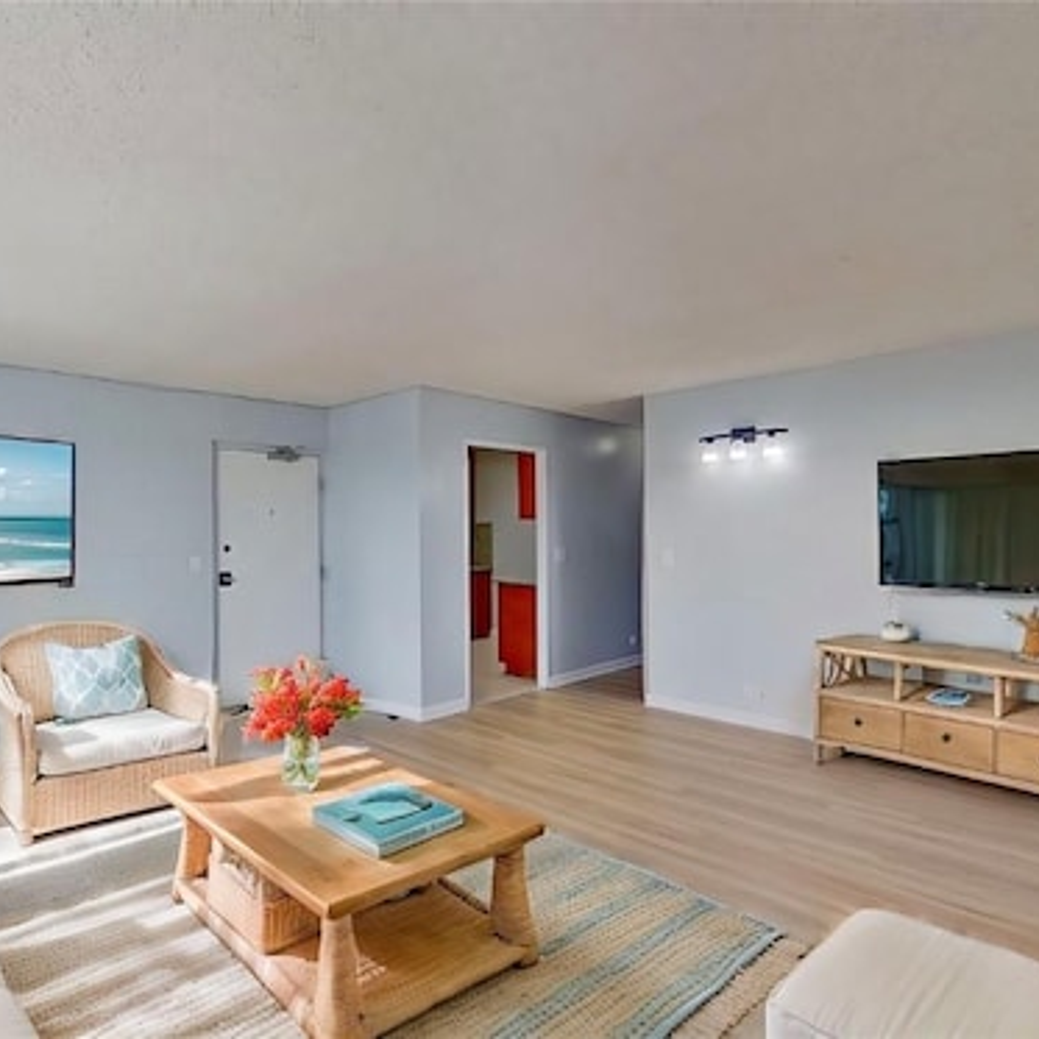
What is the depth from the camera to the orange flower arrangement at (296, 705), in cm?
247.3
